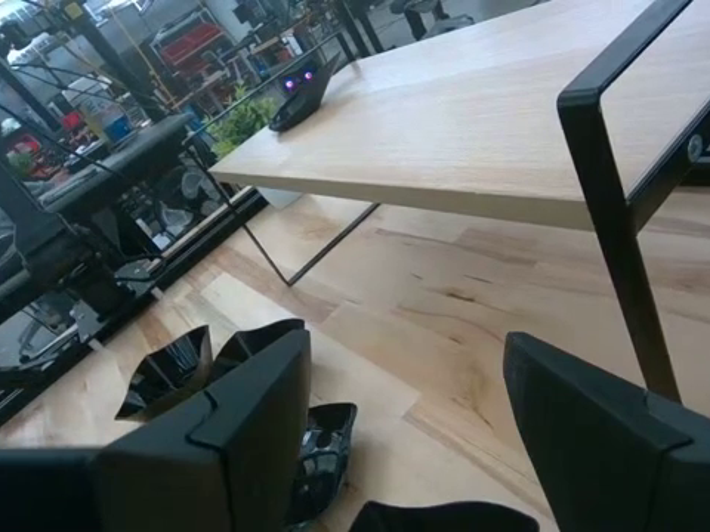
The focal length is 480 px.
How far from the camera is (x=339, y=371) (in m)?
0.364

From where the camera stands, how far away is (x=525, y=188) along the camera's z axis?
0.504 ft

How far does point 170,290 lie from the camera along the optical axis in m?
0.691

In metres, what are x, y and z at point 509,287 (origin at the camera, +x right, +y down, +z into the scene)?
(0.110, 0.015, 0.342)

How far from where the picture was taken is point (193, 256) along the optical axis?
72.3cm

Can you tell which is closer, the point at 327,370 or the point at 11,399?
the point at 327,370

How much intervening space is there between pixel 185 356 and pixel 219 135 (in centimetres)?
37.6

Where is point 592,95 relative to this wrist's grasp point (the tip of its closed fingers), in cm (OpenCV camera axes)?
(4.2, -5.8, 0.0)

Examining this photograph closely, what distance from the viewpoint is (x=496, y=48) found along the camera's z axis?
0.950 ft

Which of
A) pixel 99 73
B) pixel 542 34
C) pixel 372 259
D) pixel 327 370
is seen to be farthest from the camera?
pixel 99 73

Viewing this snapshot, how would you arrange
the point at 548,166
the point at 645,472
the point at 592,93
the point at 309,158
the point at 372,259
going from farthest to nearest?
the point at 372,259 > the point at 309,158 > the point at 548,166 > the point at 592,93 > the point at 645,472

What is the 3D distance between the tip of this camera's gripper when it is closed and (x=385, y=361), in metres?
0.244

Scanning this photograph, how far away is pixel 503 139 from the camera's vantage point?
18.8 cm

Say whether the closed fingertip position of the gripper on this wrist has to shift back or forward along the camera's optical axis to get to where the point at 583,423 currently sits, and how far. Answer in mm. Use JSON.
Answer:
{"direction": "back", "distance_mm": 34}

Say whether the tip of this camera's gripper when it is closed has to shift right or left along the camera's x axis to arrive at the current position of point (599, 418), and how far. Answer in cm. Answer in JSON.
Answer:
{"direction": "right", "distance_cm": 2.4}

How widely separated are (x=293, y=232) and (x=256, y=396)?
0.563m

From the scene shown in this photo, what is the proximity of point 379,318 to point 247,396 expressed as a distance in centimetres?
32.1

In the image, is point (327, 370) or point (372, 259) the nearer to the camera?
point (327, 370)

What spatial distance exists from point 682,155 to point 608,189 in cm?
3.5

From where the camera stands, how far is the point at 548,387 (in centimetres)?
8.6

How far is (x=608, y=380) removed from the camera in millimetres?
79

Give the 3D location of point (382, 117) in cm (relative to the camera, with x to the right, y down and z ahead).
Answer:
(1.7, -9.1, 29.5)

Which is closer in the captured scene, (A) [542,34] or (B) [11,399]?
(A) [542,34]

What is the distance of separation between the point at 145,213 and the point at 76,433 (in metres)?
0.882

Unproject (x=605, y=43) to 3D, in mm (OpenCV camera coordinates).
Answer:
(112, -99, 212)

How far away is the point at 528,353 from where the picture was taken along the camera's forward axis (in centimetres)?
9.3

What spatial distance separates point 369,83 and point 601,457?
361 millimetres
